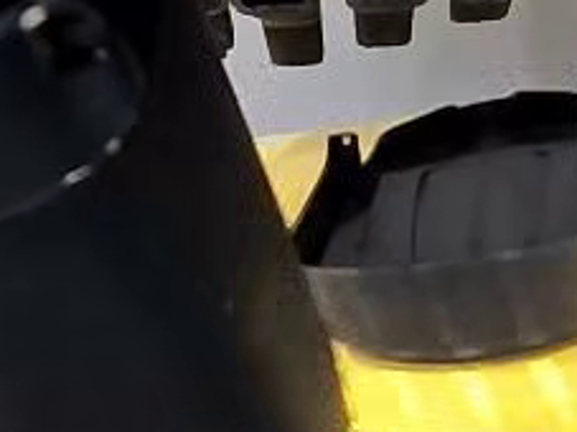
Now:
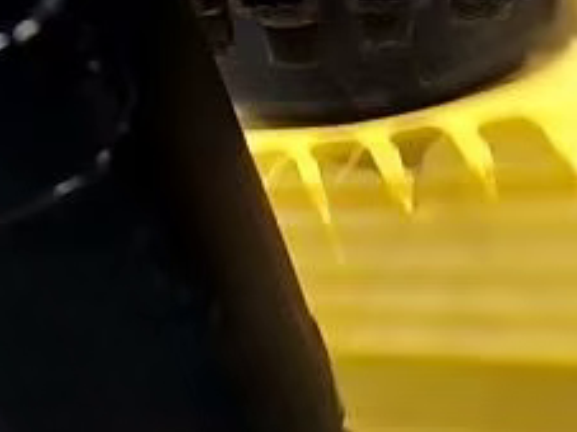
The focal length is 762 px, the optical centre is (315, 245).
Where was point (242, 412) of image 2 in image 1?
on the gripper
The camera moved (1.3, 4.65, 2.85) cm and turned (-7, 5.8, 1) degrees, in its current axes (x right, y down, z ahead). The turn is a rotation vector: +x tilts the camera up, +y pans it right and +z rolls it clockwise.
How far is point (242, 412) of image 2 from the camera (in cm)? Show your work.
Match in image 1: it moves with the camera, so can't triangulate
Depth by eye ≈ 6.4 cm
